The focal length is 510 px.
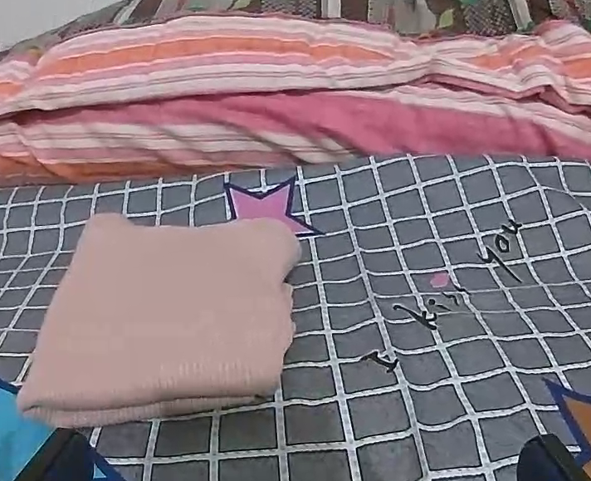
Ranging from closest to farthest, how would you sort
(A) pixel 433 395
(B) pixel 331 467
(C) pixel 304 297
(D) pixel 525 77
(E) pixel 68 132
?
(B) pixel 331 467
(A) pixel 433 395
(C) pixel 304 297
(D) pixel 525 77
(E) pixel 68 132

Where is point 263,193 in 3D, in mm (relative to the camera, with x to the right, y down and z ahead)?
(-36, -53, 578)

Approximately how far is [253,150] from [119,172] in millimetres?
179

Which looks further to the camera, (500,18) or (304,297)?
(500,18)

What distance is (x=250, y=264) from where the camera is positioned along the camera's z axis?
0.428 meters

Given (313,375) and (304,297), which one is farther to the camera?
(304,297)

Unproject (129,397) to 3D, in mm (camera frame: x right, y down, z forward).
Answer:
(-107, 98, 304)

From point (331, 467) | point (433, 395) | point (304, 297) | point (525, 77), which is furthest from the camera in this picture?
point (525, 77)

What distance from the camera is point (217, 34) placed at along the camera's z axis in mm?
616

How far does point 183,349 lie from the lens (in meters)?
0.324

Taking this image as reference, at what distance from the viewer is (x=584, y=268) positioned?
1.499ft

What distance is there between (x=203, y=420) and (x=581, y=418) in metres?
0.254

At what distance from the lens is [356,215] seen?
550mm

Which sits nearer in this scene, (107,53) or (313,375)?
(313,375)

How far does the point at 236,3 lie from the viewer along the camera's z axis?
2.180ft

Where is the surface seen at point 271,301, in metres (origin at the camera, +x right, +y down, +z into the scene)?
(-0.017, 0.043, 0.360)

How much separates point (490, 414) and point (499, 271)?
201 mm

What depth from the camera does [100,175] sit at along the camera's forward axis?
0.637m

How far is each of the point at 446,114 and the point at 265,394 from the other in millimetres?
408

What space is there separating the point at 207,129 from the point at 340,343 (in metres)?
0.337

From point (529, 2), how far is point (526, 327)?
0.474 metres

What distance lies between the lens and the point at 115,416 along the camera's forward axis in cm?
31.2

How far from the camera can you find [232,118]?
0.596 meters
